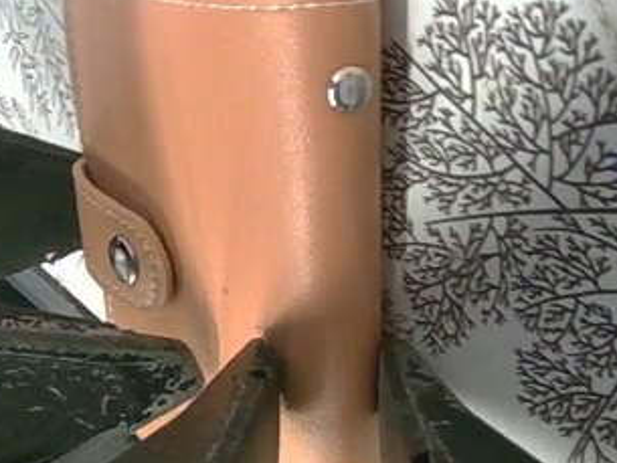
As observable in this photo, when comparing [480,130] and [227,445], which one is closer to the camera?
[227,445]

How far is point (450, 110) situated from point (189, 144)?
0.138 feet

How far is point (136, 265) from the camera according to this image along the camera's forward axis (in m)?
0.165

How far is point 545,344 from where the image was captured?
0.414 ft

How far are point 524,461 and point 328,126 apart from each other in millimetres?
58

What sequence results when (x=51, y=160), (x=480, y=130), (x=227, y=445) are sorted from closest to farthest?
(x=227, y=445), (x=480, y=130), (x=51, y=160)

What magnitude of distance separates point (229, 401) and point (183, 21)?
57mm

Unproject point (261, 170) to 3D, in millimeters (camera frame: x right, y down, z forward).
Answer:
(-7, -9, 132)

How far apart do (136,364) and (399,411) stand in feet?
0.183

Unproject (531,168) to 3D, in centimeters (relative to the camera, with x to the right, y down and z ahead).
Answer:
(3.1, -0.9, 12.0)

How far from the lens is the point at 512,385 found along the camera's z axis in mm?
133

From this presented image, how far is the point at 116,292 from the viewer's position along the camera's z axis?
174mm

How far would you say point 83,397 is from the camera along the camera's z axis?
14.8cm

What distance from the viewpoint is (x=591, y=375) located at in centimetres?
12.1

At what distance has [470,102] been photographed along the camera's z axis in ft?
0.409

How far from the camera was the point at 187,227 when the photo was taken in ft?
0.492

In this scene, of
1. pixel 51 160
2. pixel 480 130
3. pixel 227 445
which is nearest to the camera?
pixel 227 445

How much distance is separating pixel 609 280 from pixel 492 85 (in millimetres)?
31

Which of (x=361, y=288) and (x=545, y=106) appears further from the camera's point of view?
(x=361, y=288)

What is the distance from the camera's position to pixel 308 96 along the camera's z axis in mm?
126

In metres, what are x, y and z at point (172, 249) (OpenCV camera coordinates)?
(-0.024, 0.003, 0.156)

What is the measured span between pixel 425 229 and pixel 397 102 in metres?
0.020

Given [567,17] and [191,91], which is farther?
[191,91]
